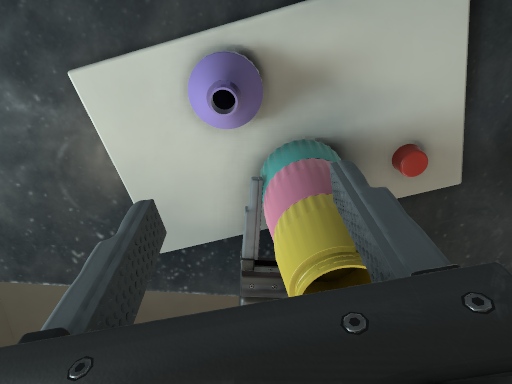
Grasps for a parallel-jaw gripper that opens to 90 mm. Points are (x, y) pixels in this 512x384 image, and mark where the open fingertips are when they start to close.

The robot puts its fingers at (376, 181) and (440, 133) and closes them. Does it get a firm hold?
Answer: Yes

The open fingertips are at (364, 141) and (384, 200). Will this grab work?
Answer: No

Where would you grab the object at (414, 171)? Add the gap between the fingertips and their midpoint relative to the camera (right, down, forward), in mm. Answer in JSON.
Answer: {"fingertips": [[388, 177], [428, 139]], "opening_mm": 49, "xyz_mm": [146, -31, 314]}

